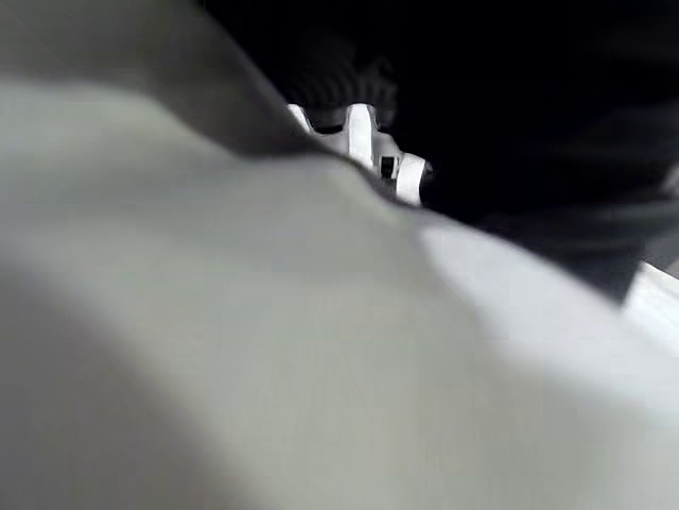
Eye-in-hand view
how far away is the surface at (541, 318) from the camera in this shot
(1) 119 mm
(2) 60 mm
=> (2)
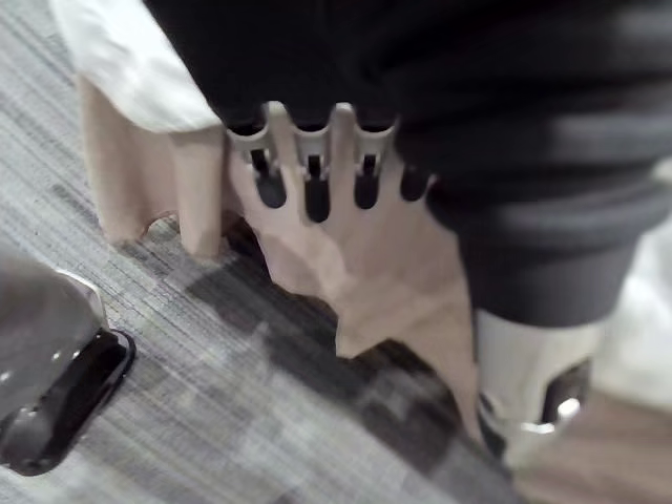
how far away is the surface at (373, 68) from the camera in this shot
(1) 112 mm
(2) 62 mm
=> (2)
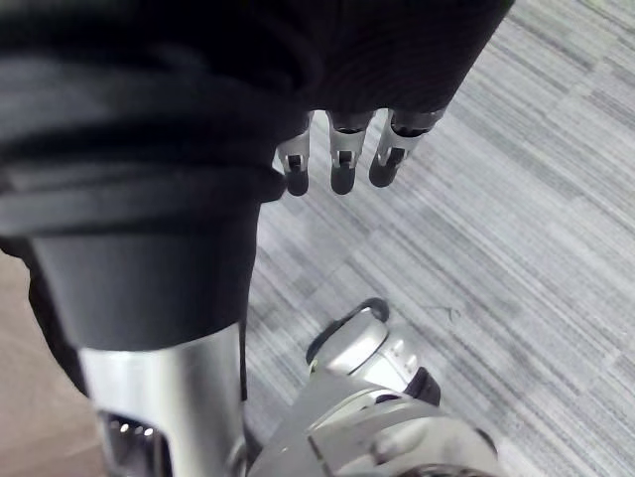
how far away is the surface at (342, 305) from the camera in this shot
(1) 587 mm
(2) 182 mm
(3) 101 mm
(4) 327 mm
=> (1)
